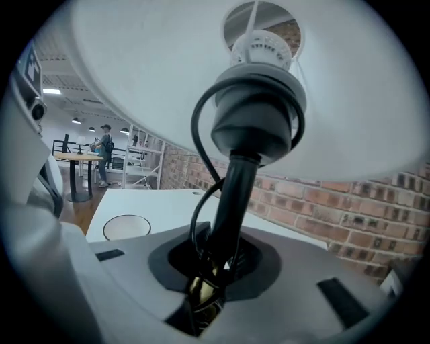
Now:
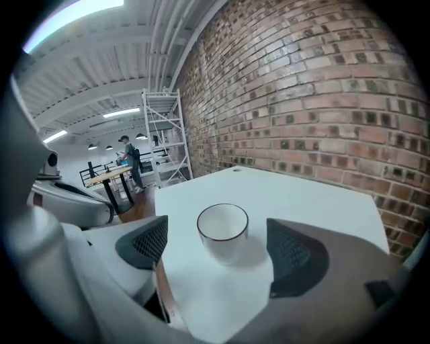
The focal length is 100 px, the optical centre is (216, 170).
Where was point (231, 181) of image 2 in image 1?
[183, 202]
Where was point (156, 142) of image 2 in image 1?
[135, 142]
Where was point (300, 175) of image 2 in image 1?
[253, 212]
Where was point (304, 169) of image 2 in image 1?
[258, 207]
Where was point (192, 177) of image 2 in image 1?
[158, 188]
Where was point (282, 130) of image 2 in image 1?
hidden
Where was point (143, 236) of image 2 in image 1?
on the gripper
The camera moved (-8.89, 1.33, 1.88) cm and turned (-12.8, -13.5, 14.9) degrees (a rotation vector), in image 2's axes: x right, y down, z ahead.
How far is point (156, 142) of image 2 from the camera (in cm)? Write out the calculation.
In image 1: (135, 142)
Lens distortion: too large to triangulate
Depth ~ 157.8 cm
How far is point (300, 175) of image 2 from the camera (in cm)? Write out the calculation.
In image 1: (253, 212)
Lens distortion: too large to triangulate
Depth ~ 41.4 cm
